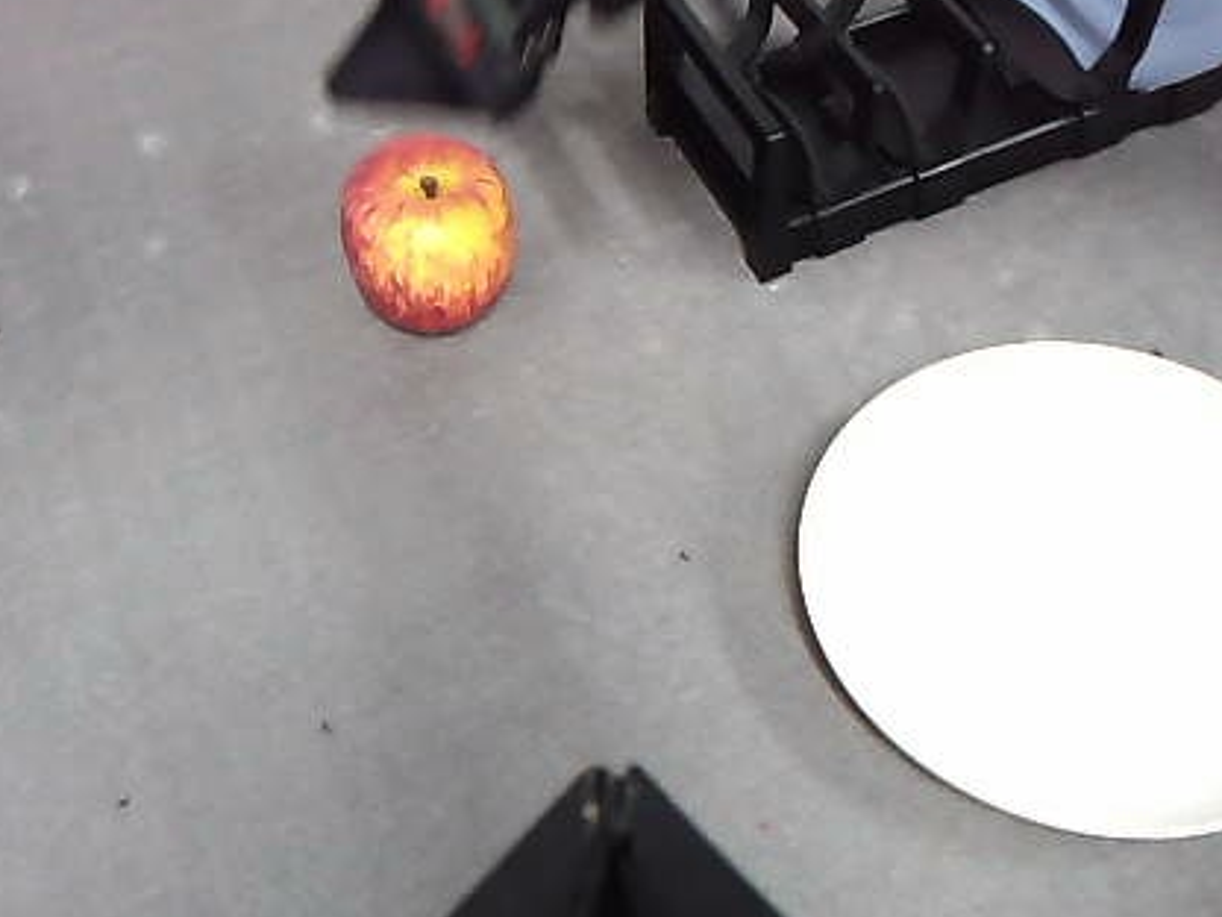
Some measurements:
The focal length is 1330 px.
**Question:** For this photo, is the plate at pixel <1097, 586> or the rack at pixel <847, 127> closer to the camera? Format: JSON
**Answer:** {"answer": "plate"}

